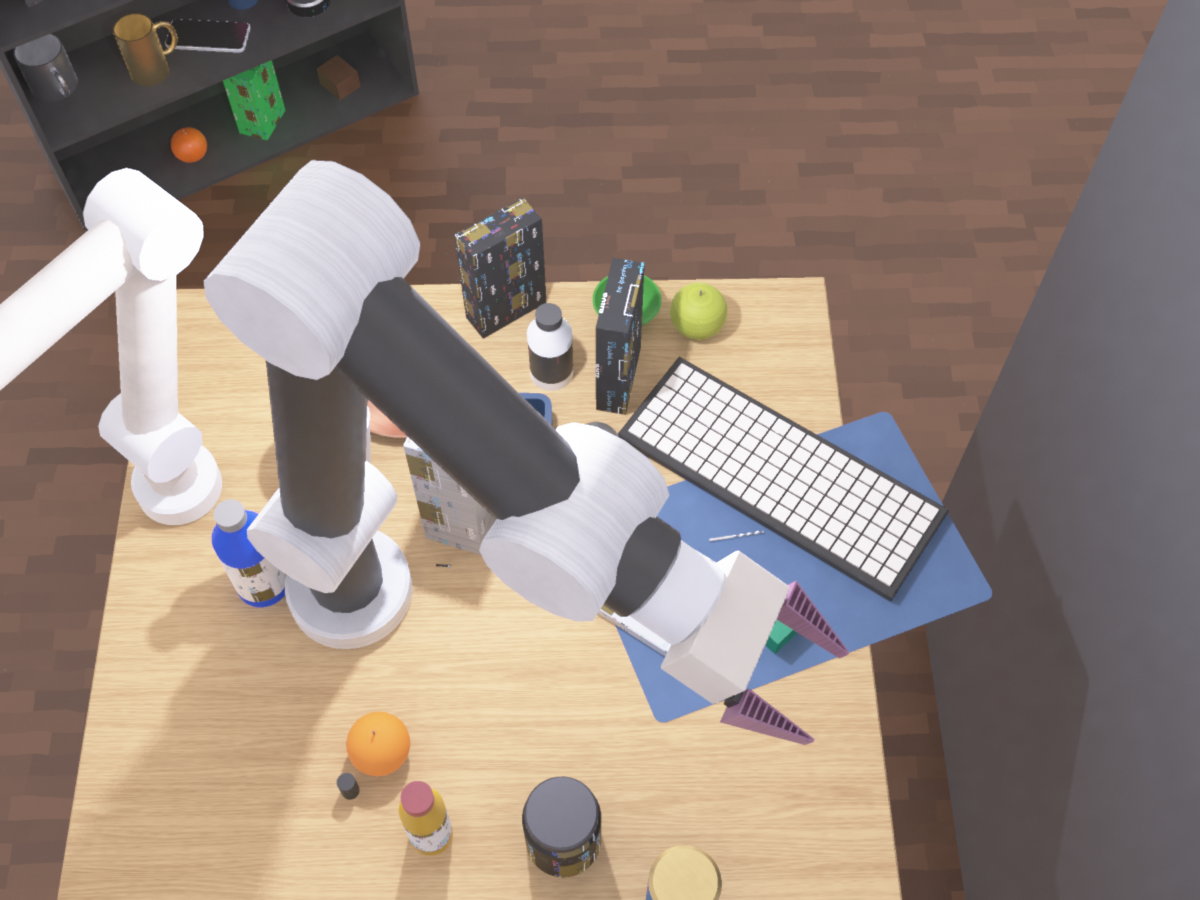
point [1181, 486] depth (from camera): 1.38 m
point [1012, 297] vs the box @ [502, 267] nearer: the box @ [502, 267]
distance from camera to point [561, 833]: 1.31 m
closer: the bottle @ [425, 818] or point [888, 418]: the bottle @ [425, 818]
